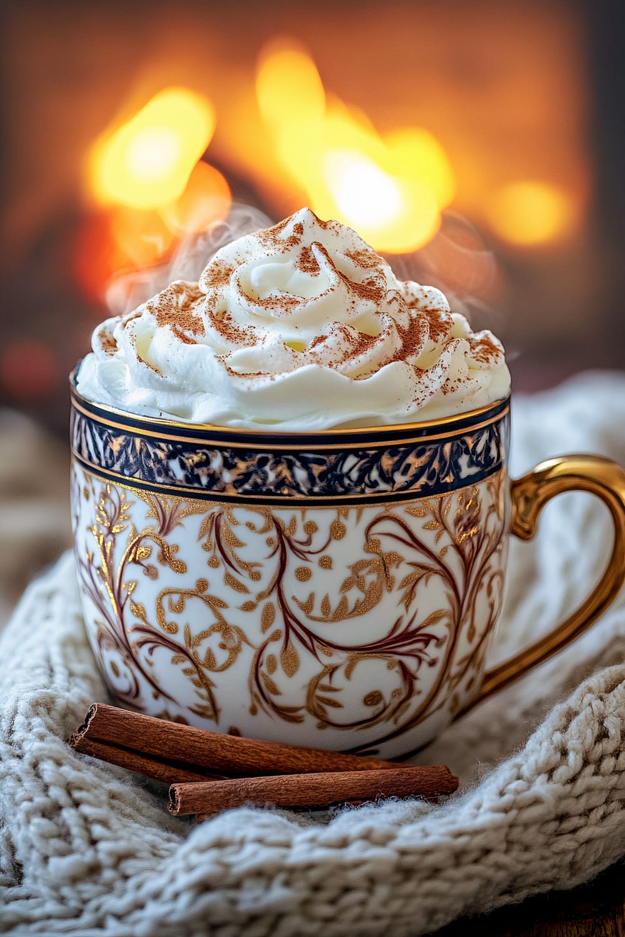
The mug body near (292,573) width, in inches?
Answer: Approx. 3.3 in
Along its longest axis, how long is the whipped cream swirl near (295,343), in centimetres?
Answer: Approx. 8.1 cm
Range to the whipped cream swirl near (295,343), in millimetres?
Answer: Approx. 284 mm
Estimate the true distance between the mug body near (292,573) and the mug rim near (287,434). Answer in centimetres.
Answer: Approx. 2.8 cm
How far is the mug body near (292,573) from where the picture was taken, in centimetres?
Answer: Approx. 27.5 cm
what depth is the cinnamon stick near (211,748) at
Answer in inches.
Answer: Approx. 11.2 in
